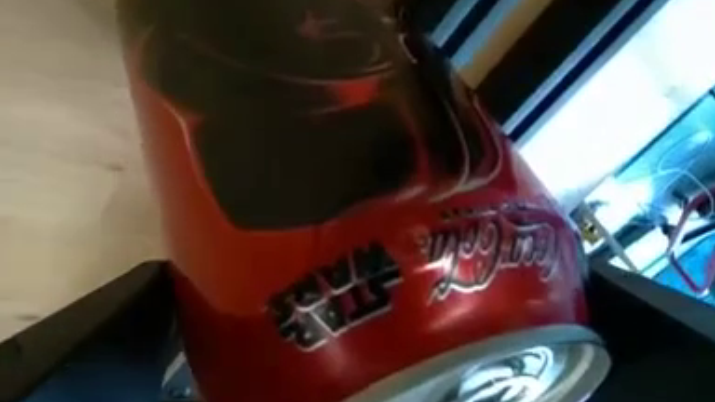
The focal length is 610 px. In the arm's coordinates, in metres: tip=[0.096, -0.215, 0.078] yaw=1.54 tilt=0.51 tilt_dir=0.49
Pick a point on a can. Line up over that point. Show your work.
Can: pixel (393, 350)
Going straight down, the gripper lands at: (369, 298)
Offset right in the picture ≈ -0.008 m (as if seen from straight overhead; perspective puts the point's pixel right of the landing spot)
Offset up in the picture ≈ 0.028 m (as if seen from straight overhead; perspective puts the point's pixel below the landing spot)
Picture right, in the arm's axes = (cos(yaw), sin(yaw)) = (cos(1.54), sin(1.54)) = (0.031, 1.000)
Picture up, in the arm's axes = (-sin(yaw), cos(yaw)) = (-1.000, 0.031)
Move = offset right * picture right + offset up * picture up = -0.008 * (0.031, 1.000) + 0.028 * (-1.000, 0.031) = (-0.028, -0.007) m
Target = tip + move = (0.096, -0.215) + (-0.028, -0.007) = (0.068, -0.222) m
Length of the move = sqrt((-0.028)^2 + (-0.007)^2) = 0.029 m
Lined up before moving (within 0.02 m)? 0.029 >= 0.02, so no
